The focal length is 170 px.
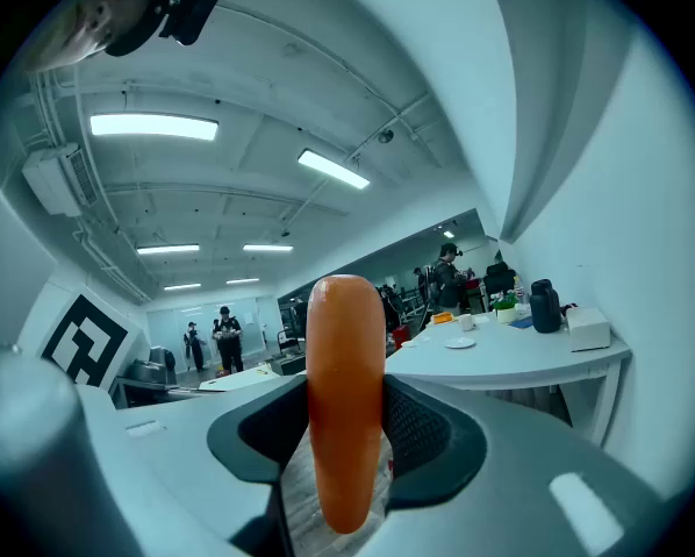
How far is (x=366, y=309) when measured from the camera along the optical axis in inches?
3.57

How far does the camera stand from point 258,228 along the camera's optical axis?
394.7 centimetres

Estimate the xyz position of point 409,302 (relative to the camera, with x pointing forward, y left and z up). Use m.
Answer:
(5.066, -1.865, -0.725)

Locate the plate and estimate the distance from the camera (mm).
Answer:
[459,343], 725 mm

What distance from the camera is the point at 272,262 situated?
5.661 meters

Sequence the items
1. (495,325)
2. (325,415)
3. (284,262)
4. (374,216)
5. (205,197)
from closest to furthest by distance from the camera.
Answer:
(325,415), (495,325), (205,197), (374,216), (284,262)

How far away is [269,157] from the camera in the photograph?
206.9 cm

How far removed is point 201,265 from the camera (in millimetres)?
4508

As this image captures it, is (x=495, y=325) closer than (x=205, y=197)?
Yes

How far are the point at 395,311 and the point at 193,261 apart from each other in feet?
18.866

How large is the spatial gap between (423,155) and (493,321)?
2910 mm

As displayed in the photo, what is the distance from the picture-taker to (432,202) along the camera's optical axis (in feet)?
9.334

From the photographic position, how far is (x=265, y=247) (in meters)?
3.515

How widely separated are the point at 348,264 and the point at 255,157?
2929 millimetres

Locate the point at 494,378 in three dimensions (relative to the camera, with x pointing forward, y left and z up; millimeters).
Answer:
(391, -444, -296)

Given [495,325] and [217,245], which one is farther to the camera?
[217,245]

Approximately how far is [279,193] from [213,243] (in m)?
2.543

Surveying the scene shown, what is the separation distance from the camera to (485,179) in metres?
1.558

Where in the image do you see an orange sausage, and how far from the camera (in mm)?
(345, 393), 80 mm
